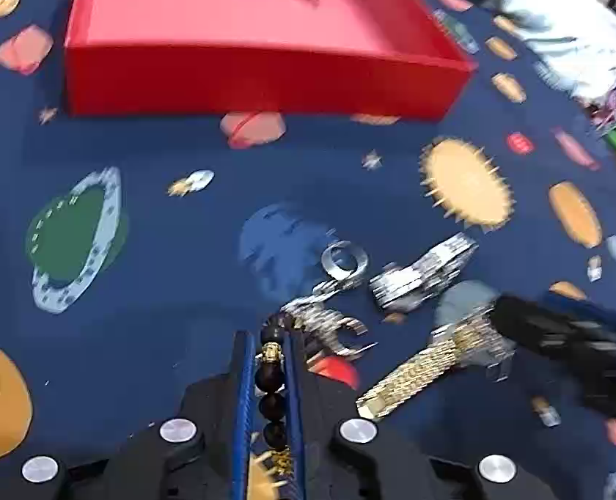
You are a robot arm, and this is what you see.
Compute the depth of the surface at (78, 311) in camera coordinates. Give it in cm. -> About 16.5 cm
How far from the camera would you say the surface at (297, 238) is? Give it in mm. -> About 215 mm
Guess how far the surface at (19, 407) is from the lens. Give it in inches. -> About 5.4 in
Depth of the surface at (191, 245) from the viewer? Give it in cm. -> About 19.6 cm
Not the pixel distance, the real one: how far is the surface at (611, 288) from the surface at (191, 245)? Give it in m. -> About 0.287 m
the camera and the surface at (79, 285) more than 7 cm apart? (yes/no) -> Yes
